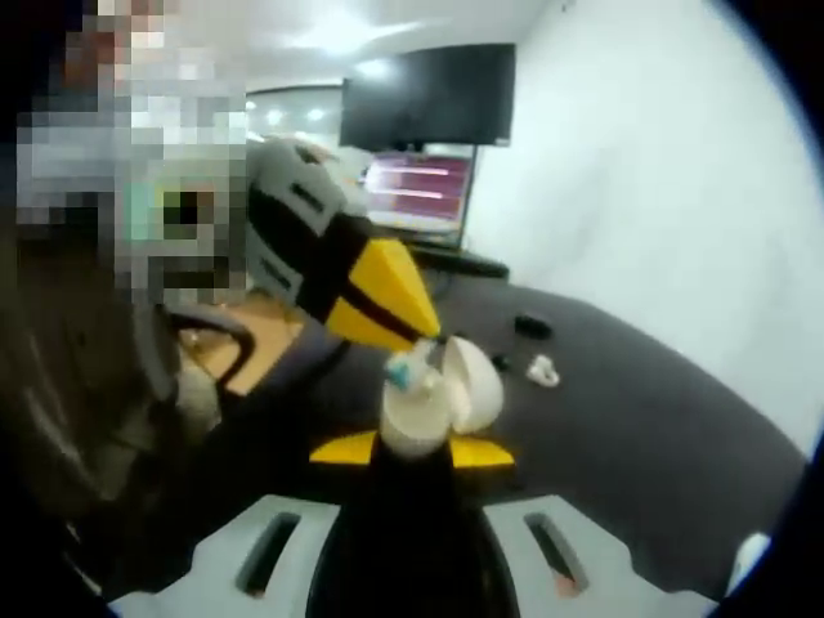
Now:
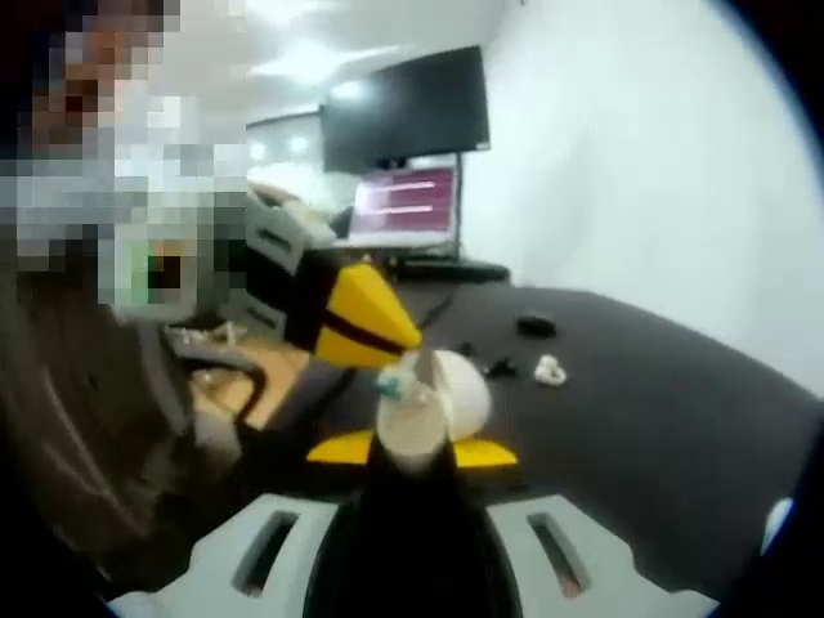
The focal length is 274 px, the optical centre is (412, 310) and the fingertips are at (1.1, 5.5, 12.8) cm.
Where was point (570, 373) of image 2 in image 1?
[562, 377]
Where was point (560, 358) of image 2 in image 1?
[554, 361]
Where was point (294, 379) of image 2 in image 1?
[284, 349]
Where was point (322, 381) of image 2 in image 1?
[311, 356]
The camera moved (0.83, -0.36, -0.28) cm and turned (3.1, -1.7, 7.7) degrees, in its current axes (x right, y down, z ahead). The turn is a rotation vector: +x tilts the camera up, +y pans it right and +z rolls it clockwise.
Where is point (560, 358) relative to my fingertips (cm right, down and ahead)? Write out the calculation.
Match in image 1: (554, 361)
Lens distortion: too large to triangulate
Estimated depth ≈ 25.2 cm
Right of the camera ≈ 15.5 cm
Down from the camera ≈ 5.0 cm
Offset = (right, down, depth) - fingertips = (15.5, 5.0, 25.2) - (1.1, 5.5, 12.8) = (14.4, -0.5, 12.4) cm
Would the fingertips close on that exact spot? no
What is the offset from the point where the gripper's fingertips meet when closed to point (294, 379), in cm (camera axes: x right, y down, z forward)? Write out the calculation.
Match in image 1: (284, 349)
Lens distortion: small
Corrected for the turn = (284, 349) rotated by (-3.1, 1.7, -7.7) degrees = (300, 380)
Disparity in x = 300 - 294 = 6 px, too small to triangulate
Estimated depth ≈ 20.4 cm
Right of the camera ≈ -9.6 cm
Down from the camera ≈ 5.6 cm
Offset = (right, down, depth) - fingertips = (-9.6, 5.6, 20.4) - (1.1, 5.5, 12.8) = (-10.7, 0.1, 7.6) cm
Would the fingertips close on that exact spot? no
